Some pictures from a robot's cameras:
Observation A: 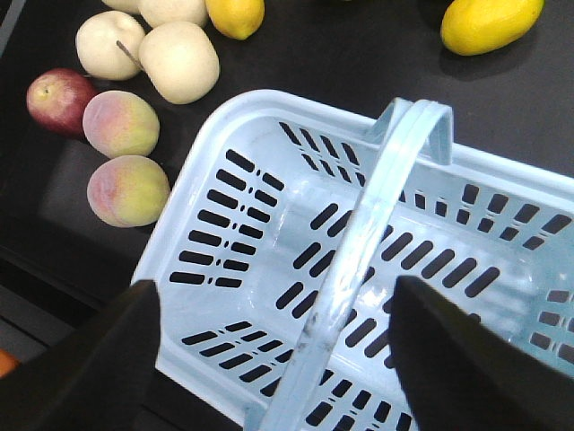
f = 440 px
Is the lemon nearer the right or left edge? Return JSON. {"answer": "right"}
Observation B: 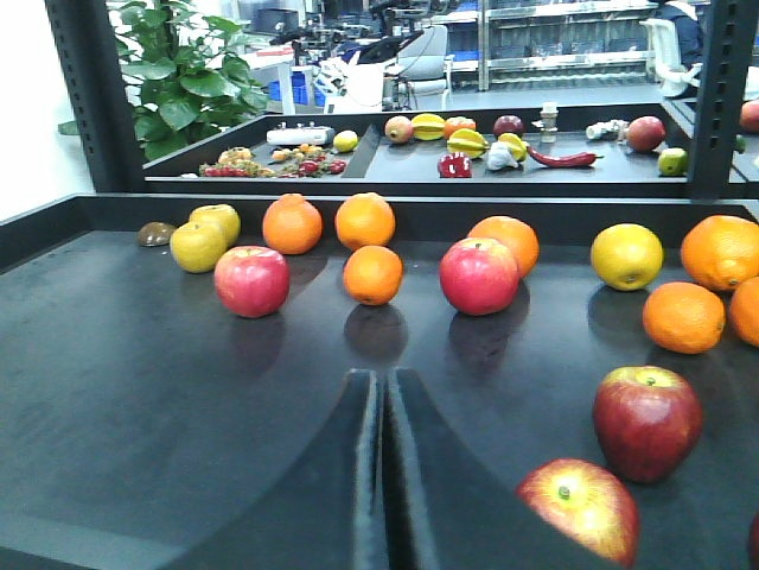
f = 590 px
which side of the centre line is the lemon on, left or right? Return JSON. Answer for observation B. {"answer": "right"}
